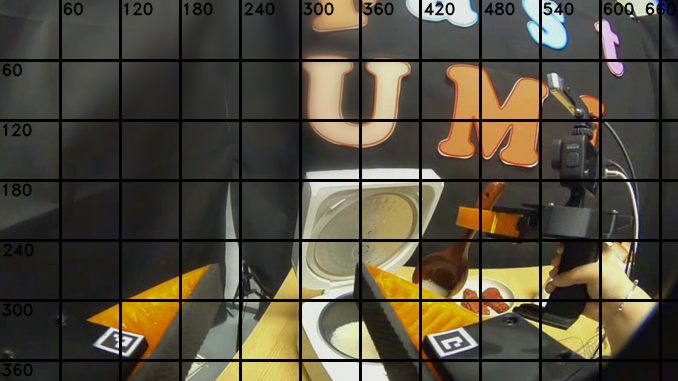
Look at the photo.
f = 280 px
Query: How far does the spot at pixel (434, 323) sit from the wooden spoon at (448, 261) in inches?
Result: ~11.0 in
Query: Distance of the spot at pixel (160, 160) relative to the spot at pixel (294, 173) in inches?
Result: ~17.9 in
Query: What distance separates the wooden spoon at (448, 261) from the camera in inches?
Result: ~13.7 in
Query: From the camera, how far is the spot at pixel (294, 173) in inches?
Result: ~36.7 in
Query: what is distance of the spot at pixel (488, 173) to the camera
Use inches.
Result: ~31.1 in
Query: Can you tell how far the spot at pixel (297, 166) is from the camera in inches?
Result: ~36.2 in
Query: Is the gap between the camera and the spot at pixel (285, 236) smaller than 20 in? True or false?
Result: false
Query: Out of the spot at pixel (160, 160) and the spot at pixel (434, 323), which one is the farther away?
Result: the spot at pixel (160, 160)
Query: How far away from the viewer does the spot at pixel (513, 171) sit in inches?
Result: ~30.3 in
